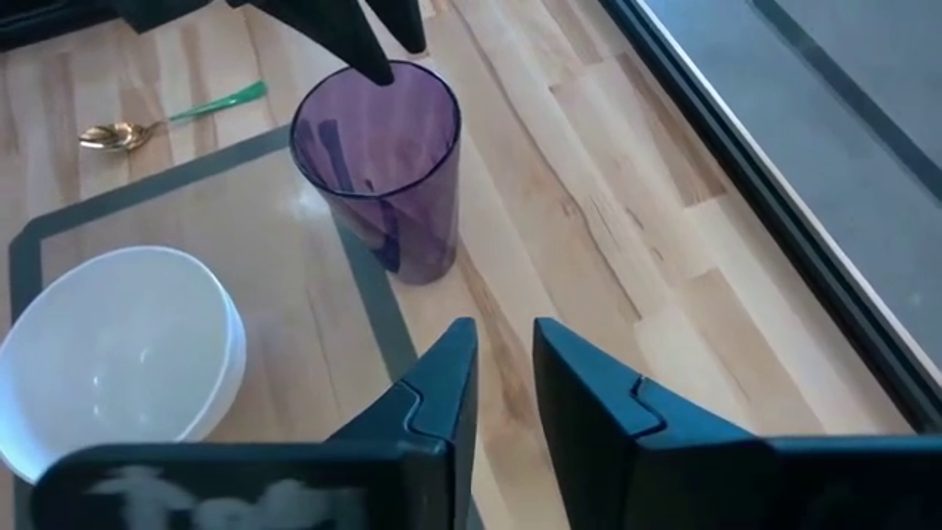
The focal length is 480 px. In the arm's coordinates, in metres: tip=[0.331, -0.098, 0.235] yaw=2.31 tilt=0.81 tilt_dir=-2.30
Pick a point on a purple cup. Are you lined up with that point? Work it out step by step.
Purple cup: at (374, 133)
Spot straight below the gripper: (521, 442)
Error right in the picture ≈ -0.079 m
Error up in the picture ≈ 0.163 m
Picture right, in the arm's axes = (cos(yaw), sin(yaw)) = (cos(2.31), sin(2.31)) = (-0.674, 0.739)
Picture up, in the arm's axes = (-sin(yaw), cos(yaw)) = (-0.739, -0.674)
Move = error right * picture right + error up * picture up = -0.079 * (-0.674, 0.739) + 0.163 * (-0.739, -0.674) = (-0.067, -0.168) m
Goal = tip + move = (0.331, -0.098) + (-0.067, -0.168) = (0.264, -0.266) m
Distance to move = sqrt((-0.067)^2 + (-0.168)^2) = 0.181 m
Lined up (within 0.02 m)? 0.181 >= 0.02, so no
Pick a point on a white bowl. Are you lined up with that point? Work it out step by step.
White bowl: at (122, 351)
Spot straight below the gripper: (521, 442)
Error right in the picture ≈ -0.283 m
Error up in the picture ≈ 0.059 m
Picture right, in the arm's axes = (cos(yaw), sin(yaw)) = (cos(2.31), sin(2.31)) = (-0.674, 0.739)
Picture up, in the arm's axes = (-sin(yaw), cos(yaw)) = (-0.739, -0.674)
Move = error right * picture right + error up * picture up = -0.283 * (-0.674, 0.739) + 0.059 * (-0.739, -0.674) = (0.147, -0.249) m
Goal = tip + move = (0.331, -0.098) + (0.147, -0.249) = (0.478, -0.347) m
Distance to move = sqrt(0.147^2 + (-0.249)^2) = 0.289 m
Lined up (within 0.02 m)? 0.289 >= 0.02, so no
